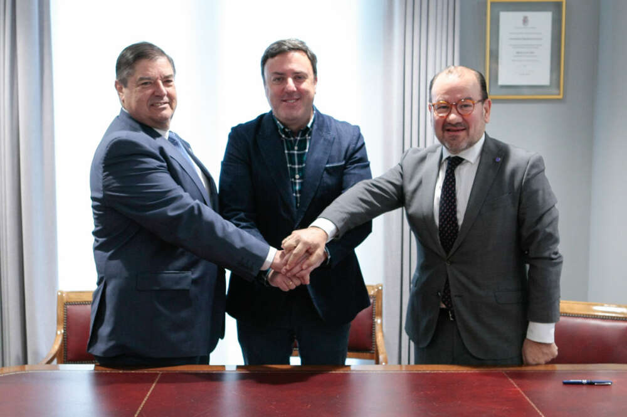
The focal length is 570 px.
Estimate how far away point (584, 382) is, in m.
1.54
